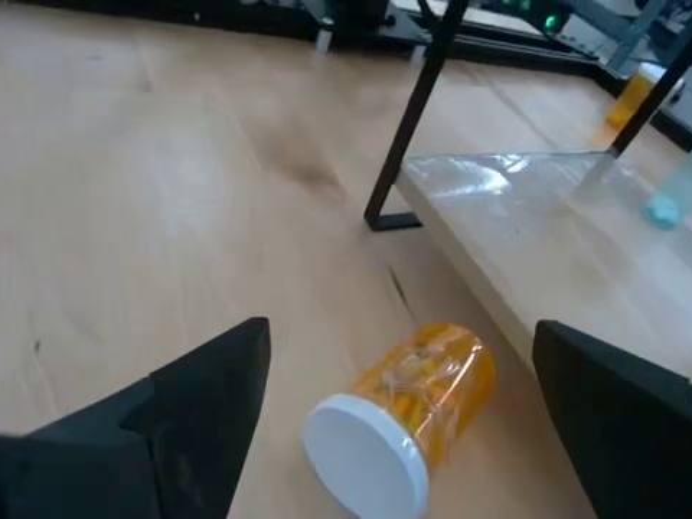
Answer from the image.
The point at (400, 340) appears at a camera distance of 220 mm.
The point at (632, 325) lies at roughly 205 mm from the camera.
From the camera's viewpoint, the closer of the point at (405, 232) and the point at (121, 43) is the point at (405, 232).
Comparing how far the point at (69, 25) and the point at (136, 327) are from the camera, the nearer is the point at (136, 327).
The point at (276, 388) sits 186 mm from the camera.
Between the point at (632, 325) and the point at (405, 232), the distance is 126 mm.
